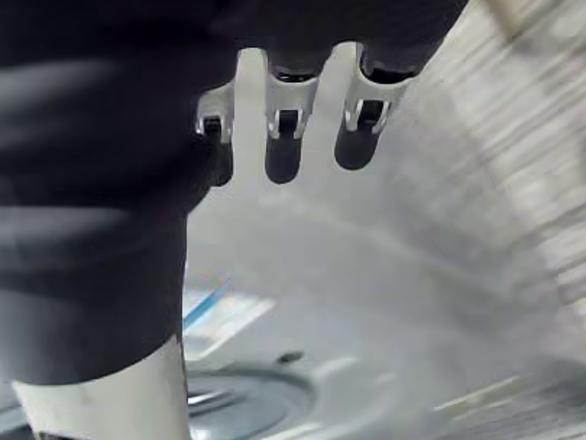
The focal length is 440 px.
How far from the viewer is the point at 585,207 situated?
0.61 m

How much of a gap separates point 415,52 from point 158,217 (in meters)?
0.07

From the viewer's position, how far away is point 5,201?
1.95 inches

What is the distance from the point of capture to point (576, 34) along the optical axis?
0.65m

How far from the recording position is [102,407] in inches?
2.69

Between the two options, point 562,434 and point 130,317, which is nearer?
point 130,317

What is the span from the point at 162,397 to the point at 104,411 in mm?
13

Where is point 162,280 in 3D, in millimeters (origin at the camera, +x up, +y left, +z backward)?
(-10, 21, -68)

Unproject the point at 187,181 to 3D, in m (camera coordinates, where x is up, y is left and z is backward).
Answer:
(0.006, 0.015, -0.062)

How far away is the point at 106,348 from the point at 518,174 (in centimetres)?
68.9

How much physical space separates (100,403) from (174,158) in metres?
0.04

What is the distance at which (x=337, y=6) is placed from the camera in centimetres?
7.1

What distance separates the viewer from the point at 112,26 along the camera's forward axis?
46mm

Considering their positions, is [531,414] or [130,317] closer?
[130,317]

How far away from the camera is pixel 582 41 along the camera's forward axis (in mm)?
639

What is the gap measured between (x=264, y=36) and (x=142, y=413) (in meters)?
0.07

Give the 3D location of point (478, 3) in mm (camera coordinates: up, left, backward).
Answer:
(324, -273, -752)

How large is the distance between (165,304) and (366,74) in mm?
89

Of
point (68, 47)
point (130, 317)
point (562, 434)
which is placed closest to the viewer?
point (68, 47)

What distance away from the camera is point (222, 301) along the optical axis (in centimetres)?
19.5

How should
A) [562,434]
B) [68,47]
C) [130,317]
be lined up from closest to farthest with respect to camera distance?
[68,47] → [130,317] → [562,434]

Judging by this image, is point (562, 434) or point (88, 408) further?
point (562, 434)

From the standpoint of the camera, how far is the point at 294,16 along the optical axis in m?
0.07
